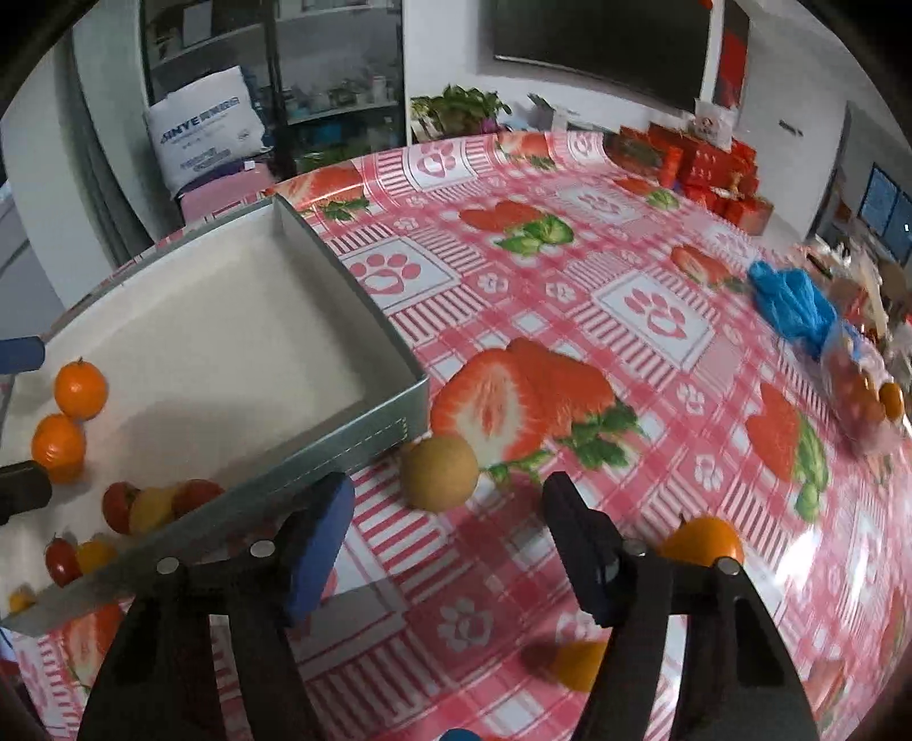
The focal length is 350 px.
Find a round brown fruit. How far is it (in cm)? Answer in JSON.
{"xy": [440, 471], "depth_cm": 10.7}
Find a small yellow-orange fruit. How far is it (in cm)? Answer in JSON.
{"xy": [579, 664], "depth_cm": 7.5}
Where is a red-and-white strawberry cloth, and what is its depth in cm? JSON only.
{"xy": [627, 318], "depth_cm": 18.6}
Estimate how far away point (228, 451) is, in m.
0.128
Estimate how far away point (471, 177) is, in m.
0.301
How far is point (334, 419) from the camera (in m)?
0.140
